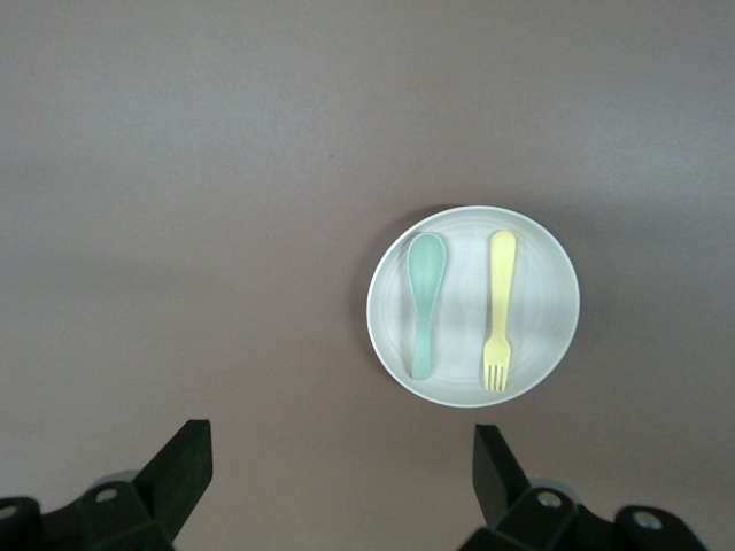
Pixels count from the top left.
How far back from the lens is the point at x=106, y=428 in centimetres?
48.7
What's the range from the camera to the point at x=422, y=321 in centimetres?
43.6
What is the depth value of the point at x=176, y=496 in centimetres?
12.4
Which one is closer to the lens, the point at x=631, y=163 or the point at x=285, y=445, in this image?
point at x=631, y=163
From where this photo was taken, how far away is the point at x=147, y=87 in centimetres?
39.8
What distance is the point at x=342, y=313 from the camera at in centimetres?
44.8
